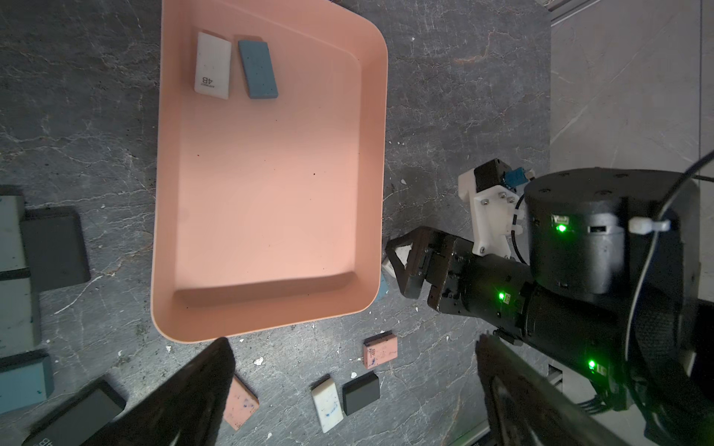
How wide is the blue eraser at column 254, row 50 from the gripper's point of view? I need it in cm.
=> The true width of the blue eraser at column 254, row 50 is 2.5 centimetres.
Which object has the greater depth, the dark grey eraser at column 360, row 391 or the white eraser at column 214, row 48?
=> Comparing the white eraser at column 214, row 48 and the dark grey eraser at column 360, row 391, the more distant object is the dark grey eraser.
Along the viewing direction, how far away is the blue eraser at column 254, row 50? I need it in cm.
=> The z-distance from the camera to the blue eraser at column 254, row 50 is 21.9 centimetres.
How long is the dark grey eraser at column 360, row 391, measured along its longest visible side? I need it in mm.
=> A ruler laid along the dark grey eraser at column 360, row 391 would read about 45 millimetres.
